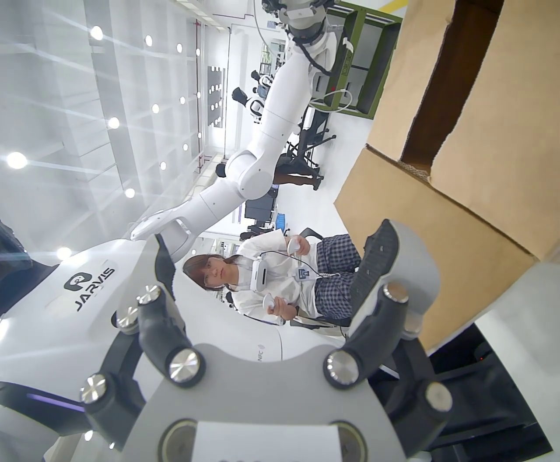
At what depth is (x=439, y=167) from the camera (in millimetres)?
188

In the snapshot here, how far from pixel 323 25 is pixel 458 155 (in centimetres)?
33.2

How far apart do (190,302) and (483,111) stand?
45.7 centimetres

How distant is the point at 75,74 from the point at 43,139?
107.2cm

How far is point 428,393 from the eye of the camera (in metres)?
0.058

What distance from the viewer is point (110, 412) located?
0.177 ft

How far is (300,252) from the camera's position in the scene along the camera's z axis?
3.691ft

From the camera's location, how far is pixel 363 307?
0.081 meters

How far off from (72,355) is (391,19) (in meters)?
2.103

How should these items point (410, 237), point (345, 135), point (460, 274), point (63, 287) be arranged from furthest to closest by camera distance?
point (345, 135) → point (63, 287) → point (460, 274) → point (410, 237)

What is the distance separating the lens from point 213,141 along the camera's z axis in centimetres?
636.2

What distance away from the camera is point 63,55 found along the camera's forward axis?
2.478 metres

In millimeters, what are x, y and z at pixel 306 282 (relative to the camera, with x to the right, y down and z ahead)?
(180, 300, 1097)

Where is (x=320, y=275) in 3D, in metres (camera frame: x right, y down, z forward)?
(0.244, 0.250, 1.047)

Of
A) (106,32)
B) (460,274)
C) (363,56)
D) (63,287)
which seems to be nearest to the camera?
(460,274)

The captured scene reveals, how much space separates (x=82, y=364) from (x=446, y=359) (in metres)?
0.919

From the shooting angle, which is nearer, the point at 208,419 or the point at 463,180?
the point at 208,419

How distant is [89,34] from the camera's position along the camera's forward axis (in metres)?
2.719

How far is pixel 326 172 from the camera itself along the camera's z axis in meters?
2.852

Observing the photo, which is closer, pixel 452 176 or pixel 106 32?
pixel 452 176

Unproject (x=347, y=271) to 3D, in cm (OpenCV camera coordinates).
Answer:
(36.5, 22.2, 100.4)

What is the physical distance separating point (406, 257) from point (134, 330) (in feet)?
0.353

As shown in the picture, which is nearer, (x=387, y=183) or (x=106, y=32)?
(x=387, y=183)
